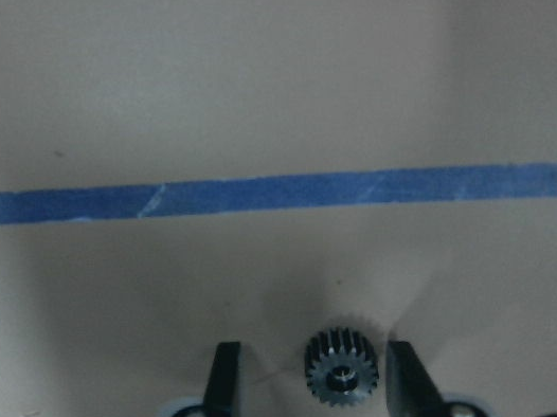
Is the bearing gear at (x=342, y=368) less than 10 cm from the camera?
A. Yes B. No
B. No
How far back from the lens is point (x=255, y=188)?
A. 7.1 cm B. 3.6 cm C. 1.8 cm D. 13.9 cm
D. 13.9 cm
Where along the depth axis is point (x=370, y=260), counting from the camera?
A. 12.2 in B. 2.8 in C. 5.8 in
C. 5.8 in
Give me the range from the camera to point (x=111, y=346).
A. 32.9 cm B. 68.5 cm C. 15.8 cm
C. 15.8 cm
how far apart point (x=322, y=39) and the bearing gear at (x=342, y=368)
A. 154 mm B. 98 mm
B. 98 mm
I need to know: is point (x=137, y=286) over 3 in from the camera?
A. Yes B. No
A. Yes
